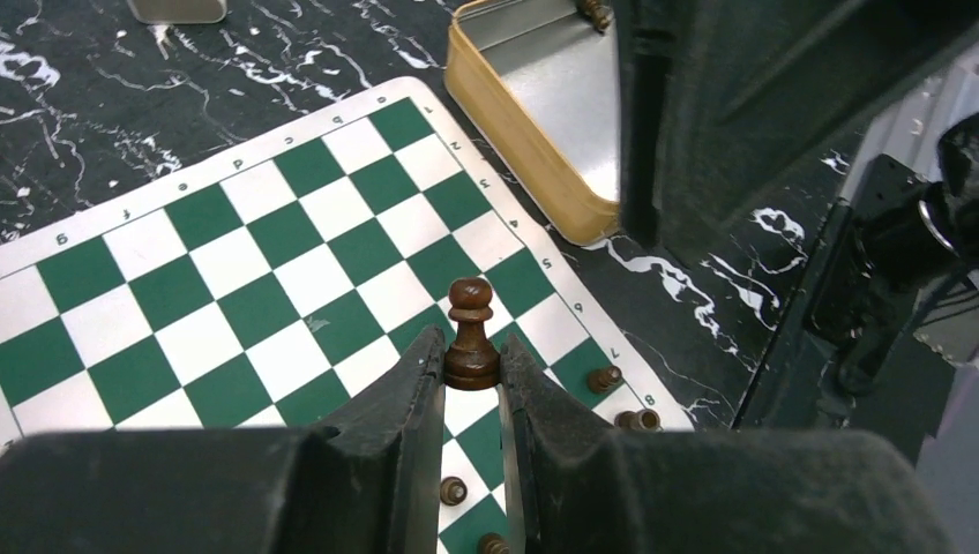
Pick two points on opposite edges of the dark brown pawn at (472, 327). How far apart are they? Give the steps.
True span: about 2.7 cm
Endpoints: (472, 278), (472, 389)
Span in pixels = 389 - 278 = 111 px
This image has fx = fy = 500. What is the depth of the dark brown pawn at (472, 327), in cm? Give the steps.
Distance from the camera = focal length * true span / span in pixels = 500 * 2.7 / 111 = 12.2 cm
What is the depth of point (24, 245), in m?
0.290
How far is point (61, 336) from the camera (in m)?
0.276
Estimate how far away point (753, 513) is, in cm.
3.0
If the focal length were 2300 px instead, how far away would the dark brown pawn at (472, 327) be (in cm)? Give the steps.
Distance from the camera = focal length * true span / span in pixels = 2300 * 2.7 / 111 = 55.9 cm
